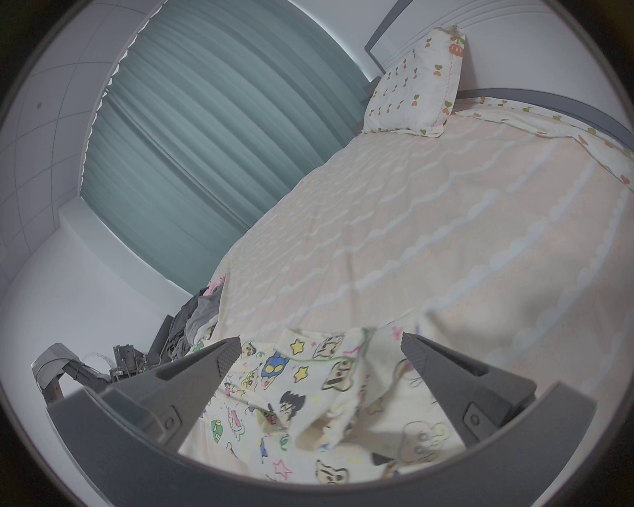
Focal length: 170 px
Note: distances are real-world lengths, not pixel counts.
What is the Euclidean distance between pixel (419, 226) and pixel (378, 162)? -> Roughly 13.5 inches.
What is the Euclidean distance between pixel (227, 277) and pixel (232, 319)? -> Roughly 16.5 inches.
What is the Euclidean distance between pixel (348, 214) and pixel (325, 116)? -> Roughly 49.7 inches.
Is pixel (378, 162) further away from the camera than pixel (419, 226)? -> Yes.
